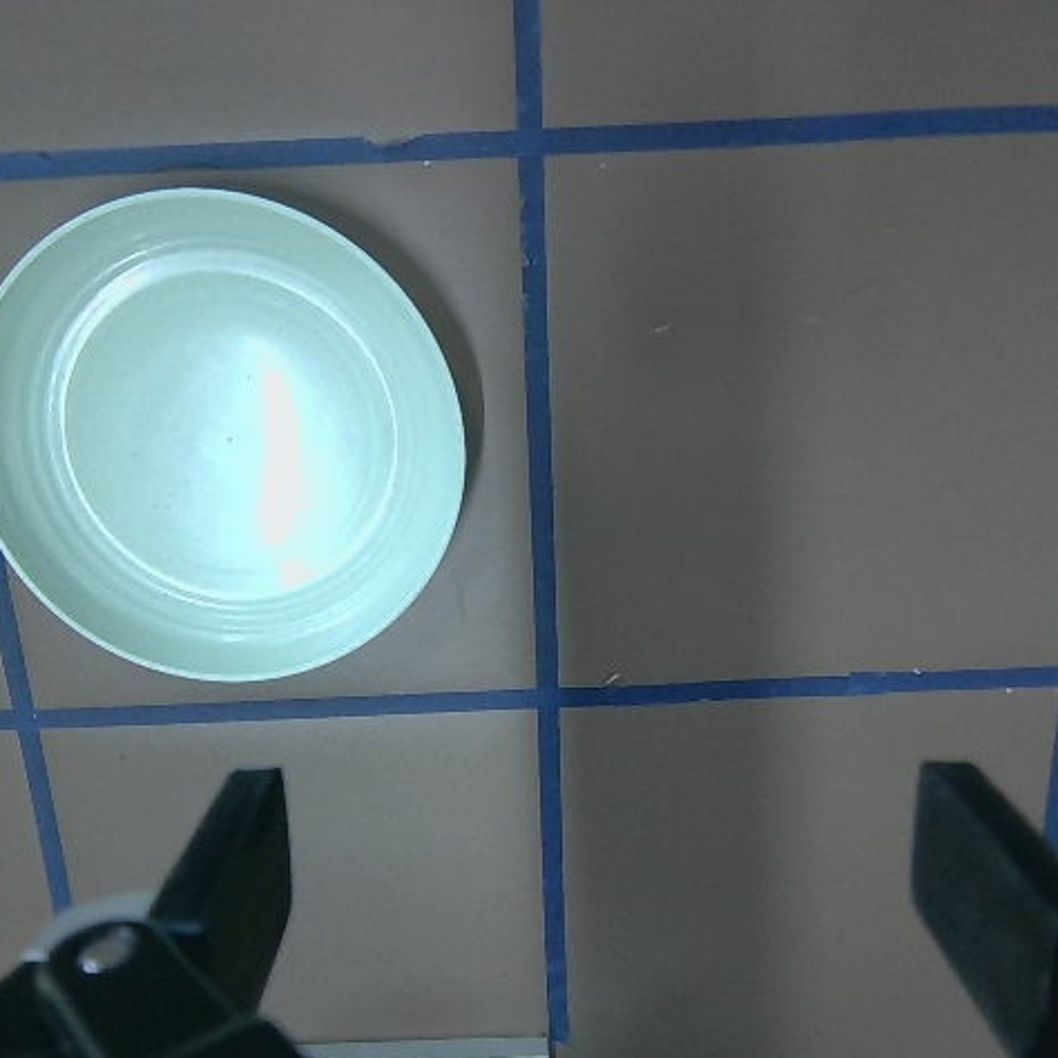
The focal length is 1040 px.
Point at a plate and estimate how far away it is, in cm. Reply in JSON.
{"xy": [210, 418], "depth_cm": 43.0}
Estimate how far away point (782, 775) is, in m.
0.488
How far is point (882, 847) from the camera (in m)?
0.500
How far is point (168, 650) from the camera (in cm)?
44.8
